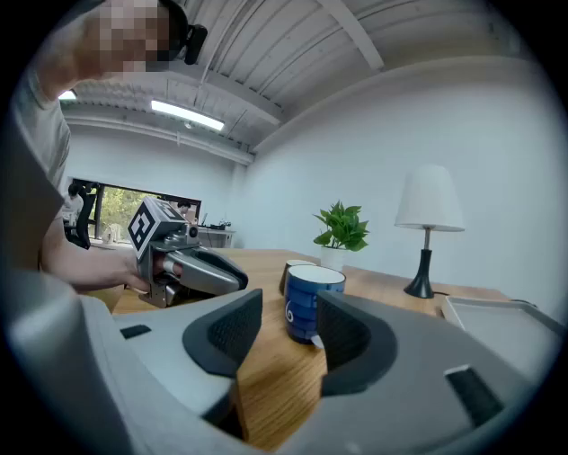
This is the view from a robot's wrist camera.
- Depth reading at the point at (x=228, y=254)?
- Maybe 58 cm.
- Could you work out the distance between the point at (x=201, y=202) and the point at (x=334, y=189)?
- The distance is about 275 cm.
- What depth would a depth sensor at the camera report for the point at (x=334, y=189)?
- Approximately 125 cm.
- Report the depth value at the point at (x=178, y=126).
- About 190 cm from the camera.
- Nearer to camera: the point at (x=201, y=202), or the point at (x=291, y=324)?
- The point at (x=291, y=324) sits closer.
